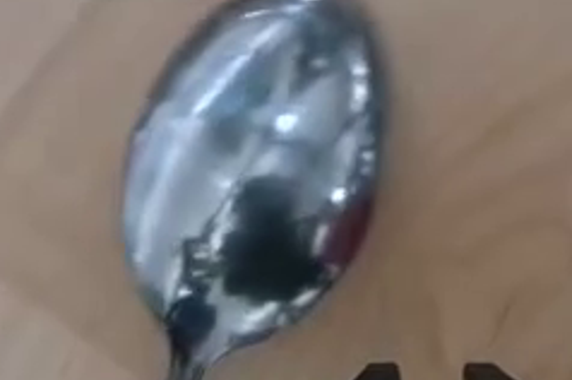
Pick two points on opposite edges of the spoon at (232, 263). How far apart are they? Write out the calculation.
True size ≈ 3.4 cm
Edges: (128, 255), (341, 273)
Apparent size = sqrt((341 - 128)^2 + (273 - 255)^2) = 214 px
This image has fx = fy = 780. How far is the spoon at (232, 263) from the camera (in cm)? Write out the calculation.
Distance = focal length * true size / apparent size = 780 * 3.4 / 214 = 12.4 cm
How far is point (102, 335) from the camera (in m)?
0.132
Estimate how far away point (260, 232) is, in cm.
12.1
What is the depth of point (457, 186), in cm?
13.1
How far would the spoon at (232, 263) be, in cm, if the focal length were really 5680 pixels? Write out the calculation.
Distance = focal length * true size / apparent size = 5680 * 3.4 / 214 = 90.2 cm
